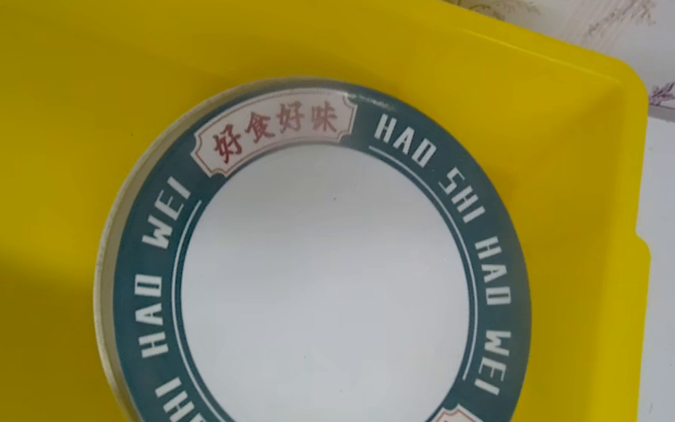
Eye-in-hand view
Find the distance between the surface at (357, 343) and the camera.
22.6 cm

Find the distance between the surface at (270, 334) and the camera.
21.6 cm

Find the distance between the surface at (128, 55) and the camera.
30.8 cm

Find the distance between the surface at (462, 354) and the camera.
23.0 cm

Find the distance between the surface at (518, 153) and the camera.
28.5 cm

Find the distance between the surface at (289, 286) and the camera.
22.5 cm

